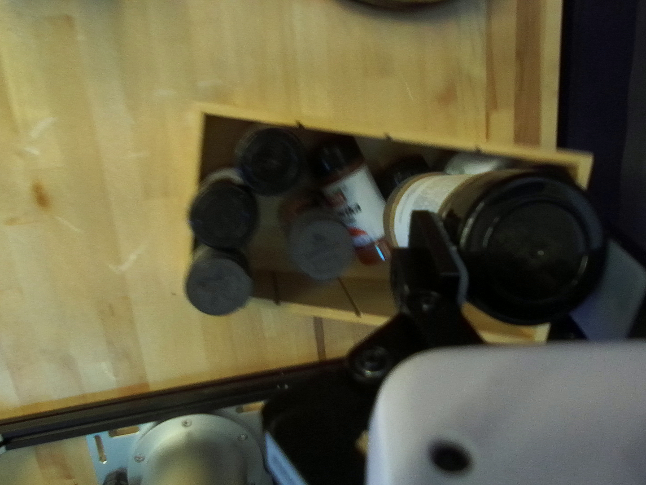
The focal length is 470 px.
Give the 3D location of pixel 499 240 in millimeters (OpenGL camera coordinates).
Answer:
(50, 1, -135)

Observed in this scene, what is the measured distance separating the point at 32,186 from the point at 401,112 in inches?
12.47

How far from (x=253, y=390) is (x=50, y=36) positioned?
34.3cm

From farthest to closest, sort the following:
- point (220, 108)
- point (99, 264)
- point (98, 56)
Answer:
point (99, 264), point (98, 56), point (220, 108)

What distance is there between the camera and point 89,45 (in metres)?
0.363

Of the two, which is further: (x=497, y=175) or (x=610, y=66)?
(x=610, y=66)

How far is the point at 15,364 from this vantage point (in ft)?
1.374

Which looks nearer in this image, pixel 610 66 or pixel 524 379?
pixel 524 379

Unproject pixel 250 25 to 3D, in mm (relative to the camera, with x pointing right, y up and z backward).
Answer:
(-58, 176, -378)

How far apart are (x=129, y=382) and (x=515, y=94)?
0.445 m

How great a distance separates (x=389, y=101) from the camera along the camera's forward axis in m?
0.413

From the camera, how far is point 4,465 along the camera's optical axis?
0.442 meters

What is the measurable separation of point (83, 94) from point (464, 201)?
34.2 centimetres

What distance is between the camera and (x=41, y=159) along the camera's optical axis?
37.8 cm

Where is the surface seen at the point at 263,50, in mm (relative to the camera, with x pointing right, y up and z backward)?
(-49, 158, -385)

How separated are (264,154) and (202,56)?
0.476 feet

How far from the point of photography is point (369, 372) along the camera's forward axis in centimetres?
11.0

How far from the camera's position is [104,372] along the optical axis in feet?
1.427

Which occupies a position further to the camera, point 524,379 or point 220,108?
point 220,108

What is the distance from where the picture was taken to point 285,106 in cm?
39.9

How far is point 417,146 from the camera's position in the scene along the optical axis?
0.416m

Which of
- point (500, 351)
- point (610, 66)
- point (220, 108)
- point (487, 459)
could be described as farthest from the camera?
point (610, 66)

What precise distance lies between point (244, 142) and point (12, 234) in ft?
0.789
